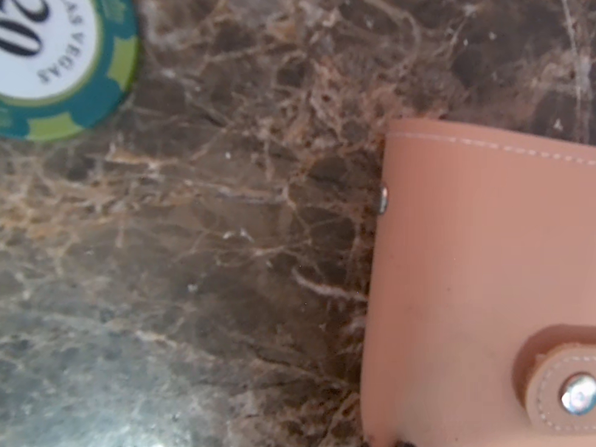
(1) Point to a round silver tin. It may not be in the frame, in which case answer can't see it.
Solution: can't see it
(2) How much distance separates the camera from the poker chip? I need it in metres. It may not be in the frame, in which case answer can't see it.
Solution: 0.090 m
(3) Where in the image can you see the card holder? It may not be in the frame, in which case answer can't see it.
Solution: (527,299)
(4) depth from camera for the spot at pixel (415,248)
I need it in metres.
Solution: 0.082 m
(5) need distance the spot at pixel (343,12) to the spot at pixel (169,116)
I need it in metres.
Solution: 0.043 m
